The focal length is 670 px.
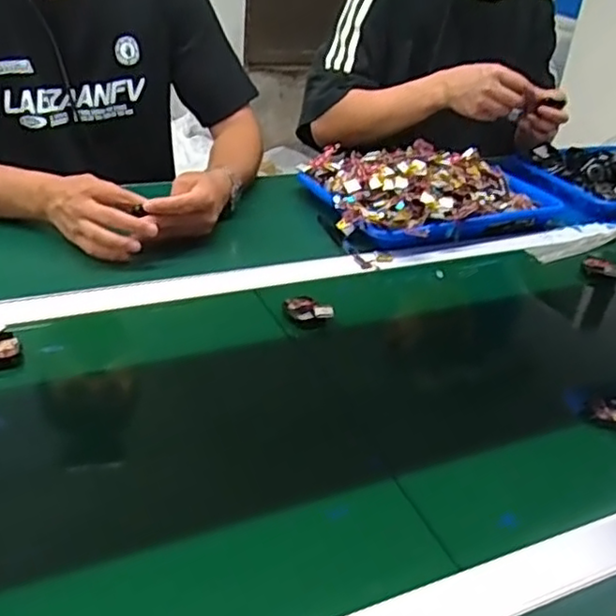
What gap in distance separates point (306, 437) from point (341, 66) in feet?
2.624

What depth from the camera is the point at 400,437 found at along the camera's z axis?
156.1cm

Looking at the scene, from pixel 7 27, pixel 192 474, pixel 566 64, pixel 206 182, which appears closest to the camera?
pixel 206 182

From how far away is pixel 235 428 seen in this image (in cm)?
149.6

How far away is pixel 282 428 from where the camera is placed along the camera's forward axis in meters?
1.508

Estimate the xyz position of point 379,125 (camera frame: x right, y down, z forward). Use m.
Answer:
(0.121, -0.308, 1.140)

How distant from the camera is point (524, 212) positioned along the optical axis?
93.9 centimetres

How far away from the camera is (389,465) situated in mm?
1557

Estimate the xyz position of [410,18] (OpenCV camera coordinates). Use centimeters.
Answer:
(17.1, -48.4, 113.5)

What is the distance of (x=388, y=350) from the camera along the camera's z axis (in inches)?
59.89

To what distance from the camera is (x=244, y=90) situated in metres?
1.072

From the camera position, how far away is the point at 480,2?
3.910ft

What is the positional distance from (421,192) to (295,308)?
0.982 ft

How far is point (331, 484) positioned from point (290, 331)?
3.028 feet

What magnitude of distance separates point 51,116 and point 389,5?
1.867 feet

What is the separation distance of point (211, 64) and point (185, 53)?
42mm

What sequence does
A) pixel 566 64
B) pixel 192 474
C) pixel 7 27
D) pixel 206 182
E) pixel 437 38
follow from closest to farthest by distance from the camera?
pixel 206 182 → pixel 7 27 → pixel 437 38 → pixel 192 474 → pixel 566 64

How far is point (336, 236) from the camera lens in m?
0.862

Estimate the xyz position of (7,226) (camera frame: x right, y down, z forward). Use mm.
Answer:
(-367, -99, 826)

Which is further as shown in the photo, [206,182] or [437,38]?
[437,38]

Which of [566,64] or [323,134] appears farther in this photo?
[566,64]

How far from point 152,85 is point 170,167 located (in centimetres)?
12.7

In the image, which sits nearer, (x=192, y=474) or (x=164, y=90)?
(x=164, y=90)
